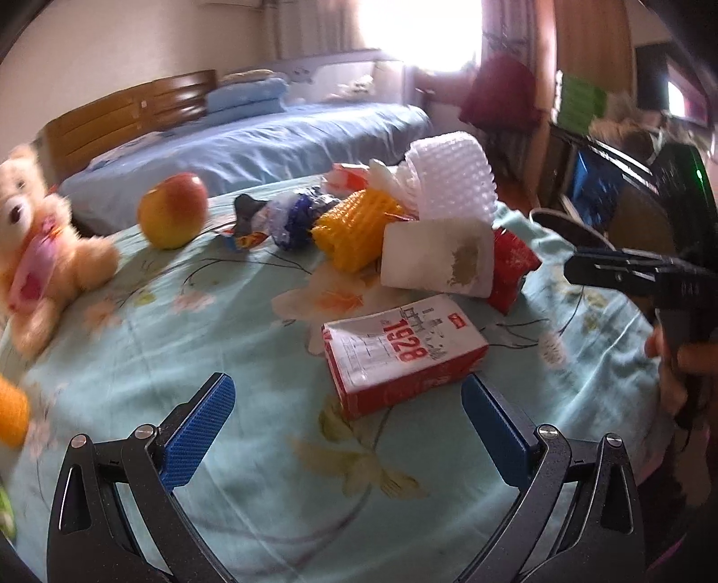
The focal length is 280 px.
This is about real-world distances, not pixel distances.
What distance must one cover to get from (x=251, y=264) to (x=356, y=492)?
20.9 cm

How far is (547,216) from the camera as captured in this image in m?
0.40

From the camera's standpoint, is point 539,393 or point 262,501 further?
point 539,393

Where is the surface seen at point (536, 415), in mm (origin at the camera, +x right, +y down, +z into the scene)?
(116, 73, 128)

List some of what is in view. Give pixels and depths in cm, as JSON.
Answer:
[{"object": "red wrapper", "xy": [511, 270], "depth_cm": 17.5}, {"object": "white paper cup", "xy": [437, 258], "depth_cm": 16.6}]

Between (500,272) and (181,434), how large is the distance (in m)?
0.21

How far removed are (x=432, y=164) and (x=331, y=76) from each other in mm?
2228

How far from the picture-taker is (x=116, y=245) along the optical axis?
0.30 meters

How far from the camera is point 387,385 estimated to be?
0.418 ft

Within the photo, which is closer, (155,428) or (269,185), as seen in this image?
(155,428)

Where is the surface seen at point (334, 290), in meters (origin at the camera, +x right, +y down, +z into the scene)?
(-0.009, -0.004, 0.218)

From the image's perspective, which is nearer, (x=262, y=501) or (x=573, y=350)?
(x=262, y=501)

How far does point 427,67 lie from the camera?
6.150ft

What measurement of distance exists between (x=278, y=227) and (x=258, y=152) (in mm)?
362

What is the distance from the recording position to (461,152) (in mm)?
163

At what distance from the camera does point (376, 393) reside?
12.9 cm

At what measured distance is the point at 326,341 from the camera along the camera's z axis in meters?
0.15

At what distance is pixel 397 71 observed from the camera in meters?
1.45
